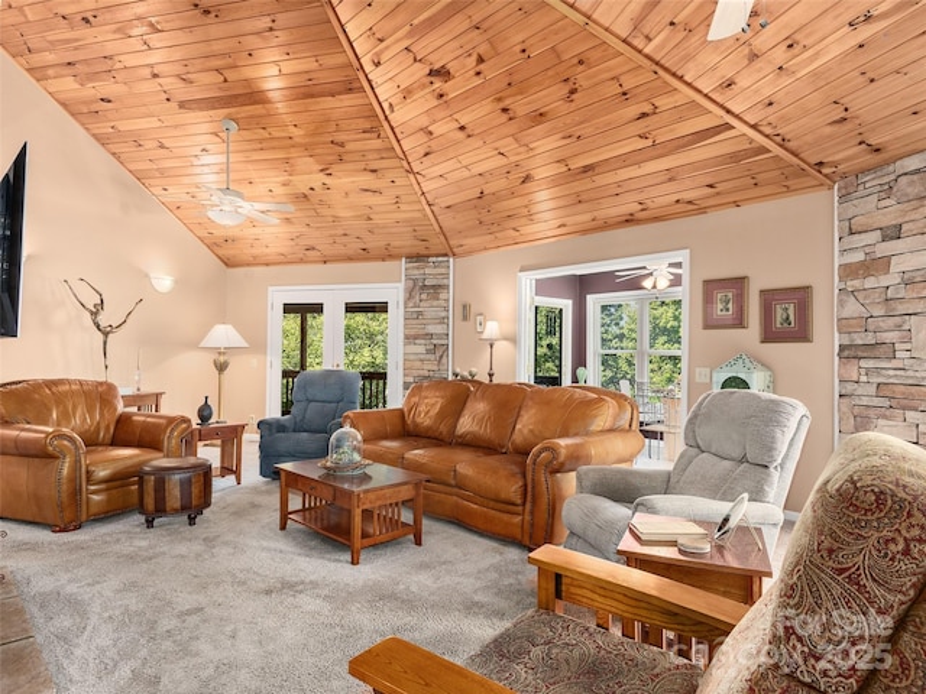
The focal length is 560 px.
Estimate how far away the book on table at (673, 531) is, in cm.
194.5
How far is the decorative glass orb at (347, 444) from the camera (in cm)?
351.0
